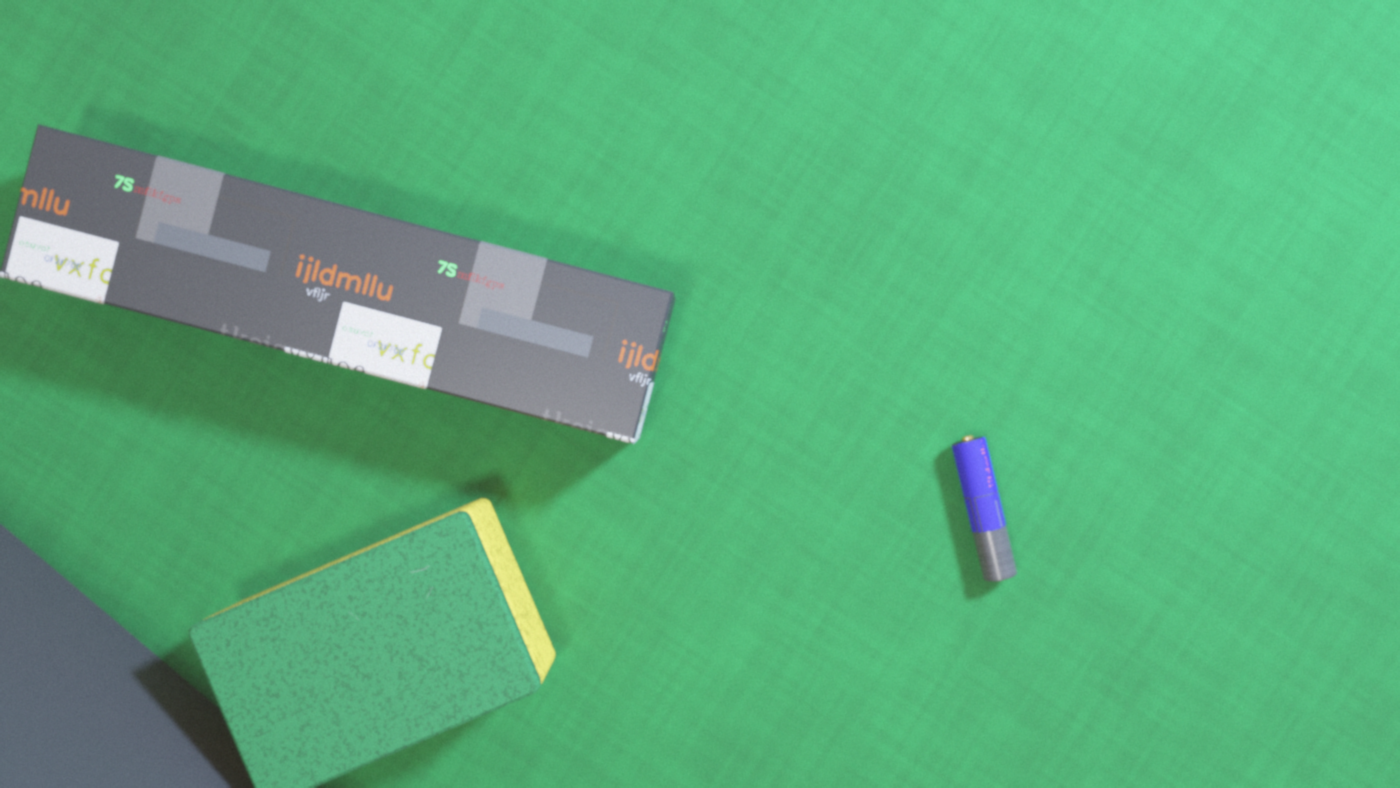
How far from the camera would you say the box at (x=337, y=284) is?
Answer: approximately 13.4 inches
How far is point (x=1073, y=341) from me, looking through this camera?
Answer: approximately 14.8 inches
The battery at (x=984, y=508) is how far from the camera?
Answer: approximately 14.4 inches
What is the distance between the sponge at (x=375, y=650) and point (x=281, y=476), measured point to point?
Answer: approximately 2.9 inches
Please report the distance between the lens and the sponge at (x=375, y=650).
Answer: approximately 13.3 inches
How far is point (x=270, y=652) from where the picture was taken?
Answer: approximately 13.3 inches
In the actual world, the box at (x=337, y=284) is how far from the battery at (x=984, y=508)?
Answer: approximately 8.0 inches
